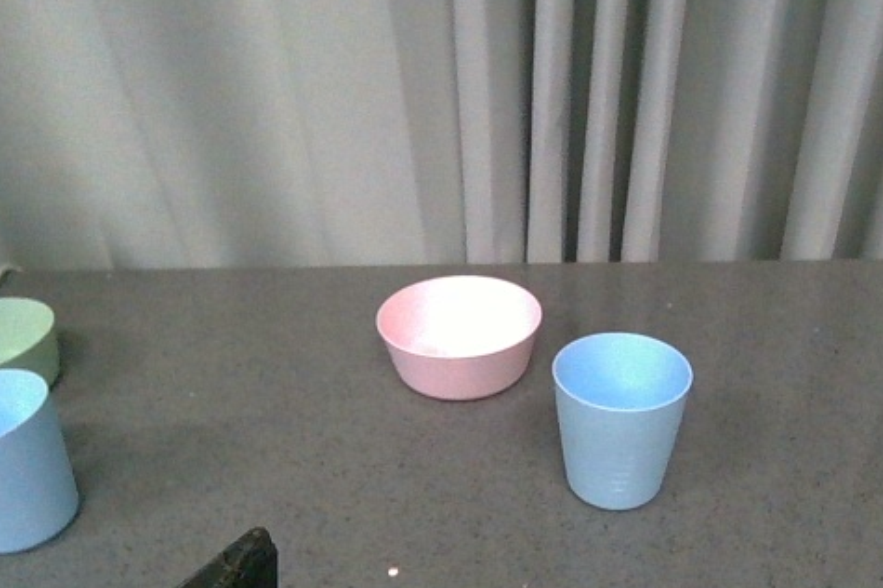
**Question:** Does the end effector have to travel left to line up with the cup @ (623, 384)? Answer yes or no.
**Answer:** No

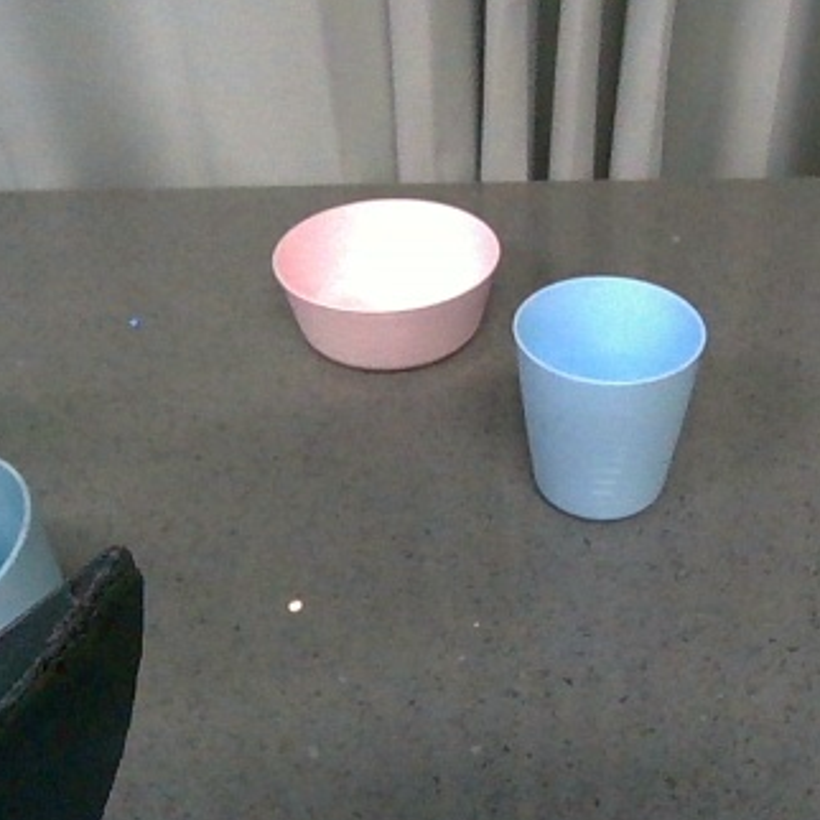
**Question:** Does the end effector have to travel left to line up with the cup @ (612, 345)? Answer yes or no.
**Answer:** No

